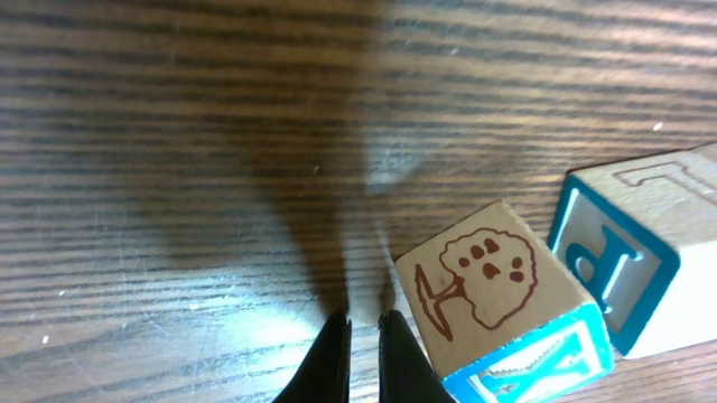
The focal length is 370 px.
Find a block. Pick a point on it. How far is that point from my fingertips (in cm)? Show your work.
Where the fingertips would meet: at (356, 331), depth ≈ 9.5 cm
Block: at (506, 312), depth ≈ 6.7 cm
Ahead = object depth - fingertip depth = 6.7 - 9.5 = -2.8 cm
Right of the fingertips ≈ 2.8 cm
Down from the fingertips ≈ -1.3 cm
Distance = √(ahead² + right² + down²) = √((-2.8)² + 2.8² + (-1.3)²) = 4.2 cm
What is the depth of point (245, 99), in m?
0.06
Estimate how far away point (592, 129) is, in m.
0.08
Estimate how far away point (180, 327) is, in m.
0.09
